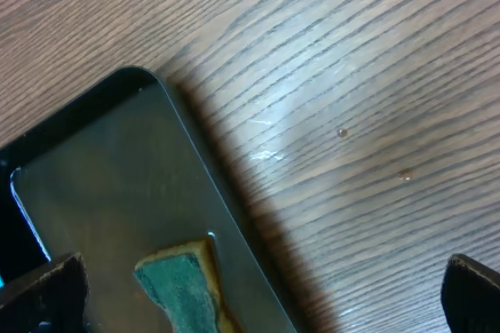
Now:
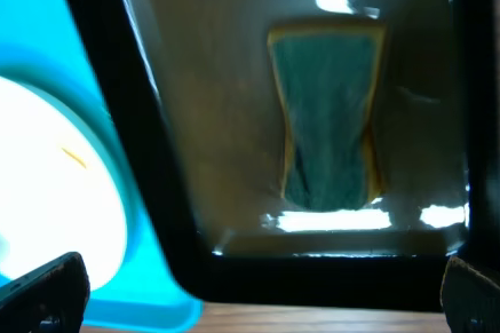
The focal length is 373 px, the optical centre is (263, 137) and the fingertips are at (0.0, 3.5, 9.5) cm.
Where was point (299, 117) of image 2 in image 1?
[170, 313]
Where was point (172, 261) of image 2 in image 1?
out of view
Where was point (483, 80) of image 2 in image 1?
[268, 260]
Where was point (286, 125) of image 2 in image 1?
[169, 320]
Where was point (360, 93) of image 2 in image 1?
[201, 286]
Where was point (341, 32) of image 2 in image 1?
[170, 256]
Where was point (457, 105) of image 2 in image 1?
[263, 279]
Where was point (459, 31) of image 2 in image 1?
[244, 233]
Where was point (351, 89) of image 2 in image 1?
[193, 286]
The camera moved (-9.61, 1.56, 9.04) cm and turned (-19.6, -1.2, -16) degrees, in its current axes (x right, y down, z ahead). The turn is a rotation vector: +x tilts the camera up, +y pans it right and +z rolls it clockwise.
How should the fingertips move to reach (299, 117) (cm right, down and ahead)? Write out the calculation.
In image 1: (170, 313)
Lens distortion: small
With the camera's turn undone = (170, 313) rotated by (19.6, 1.2, 16) degrees = (161, 147)
Shift in x = 161 - 299 = -138 px
Pixels from centre = 161 - 263 = -102 px
Depth = (focal length × move right - pixels from centre × move ahead) / shift = (373 × (-9.61) - (-102) × 9.04) / (-138) = (-3584.53 - (-922.08)) / (-138) = -2662.45 / (-138) = 19.3 cm
Right of the camera = (x - centre x) × depth / focal length = (299 - 263) × 19.3 / 373 = 1.9 cm
Down from the camera = (y - centre y) × depth / focal length = (117 - 137) × 19.3 / 373 = -1.0 cm
From the fingertips = (right, down, depth) - fingertips = (1.9, -1.0, 19.3) - (0.0, 3.5, 9.5) = (1.9, -4.5, 9.8) cm
Between the fingers? no
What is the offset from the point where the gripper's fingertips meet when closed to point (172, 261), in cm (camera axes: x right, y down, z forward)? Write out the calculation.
In image 1: out of view, so can't triangulate
Estimated depth ≈ 25.6 cm
Right of the camera = (x - centre x) × depth / focal length = (172 - 263) × 25.6 / 373 = -6.2 cm
Down from the camera = (y - centre y) × depth / focal length = (261 - 137) × 25.6 / 373 = 8.5 cm
From the fingertips = (right, down, depth) - fingertips = (-6.2, 8.5, 25.6) - (0.0, 3.5, 9.5) = (-6.2, 5.0, 16.1) cm
Between the fingers? no
